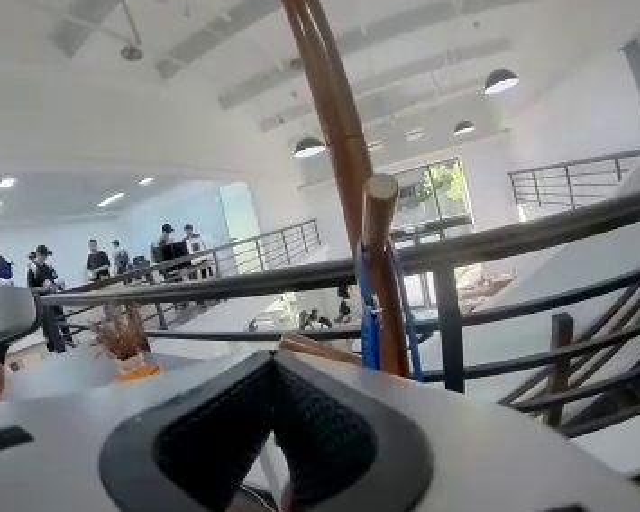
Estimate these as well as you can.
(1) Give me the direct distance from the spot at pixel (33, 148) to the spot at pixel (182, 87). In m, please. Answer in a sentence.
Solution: The spot at pixel (33, 148) and the spot at pixel (182, 87) sit about 2.563 metres from each other.
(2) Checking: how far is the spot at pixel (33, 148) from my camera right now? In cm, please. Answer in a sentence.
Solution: The estimated depth of the spot at pixel (33, 148) from the camera is 172.0 centimetres.
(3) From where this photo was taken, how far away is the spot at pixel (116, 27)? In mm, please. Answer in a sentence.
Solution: The estimated depth of the spot at pixel (116, 27) from the camera is 1748 millimetres.
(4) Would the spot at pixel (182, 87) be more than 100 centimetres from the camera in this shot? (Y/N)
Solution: Y.
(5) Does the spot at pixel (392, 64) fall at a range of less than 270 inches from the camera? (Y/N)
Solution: Y.
